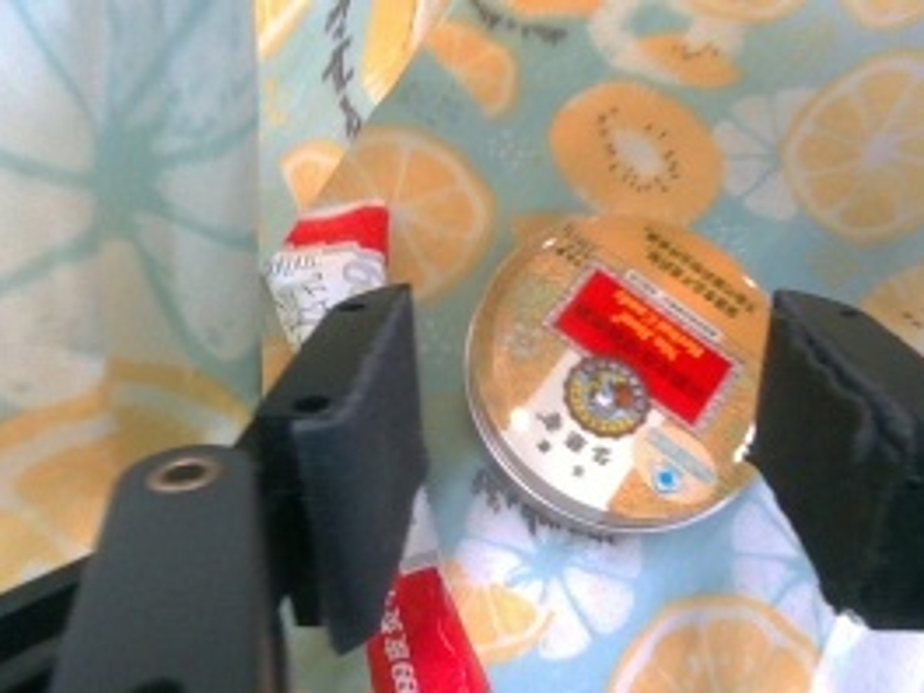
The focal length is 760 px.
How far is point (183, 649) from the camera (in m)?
0.057
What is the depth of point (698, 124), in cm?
21.3
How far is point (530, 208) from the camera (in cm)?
19.5
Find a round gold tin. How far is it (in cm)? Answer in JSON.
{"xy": [610, 372], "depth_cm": 15.8}
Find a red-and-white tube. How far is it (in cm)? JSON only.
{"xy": [421, 652], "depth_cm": 13.6}
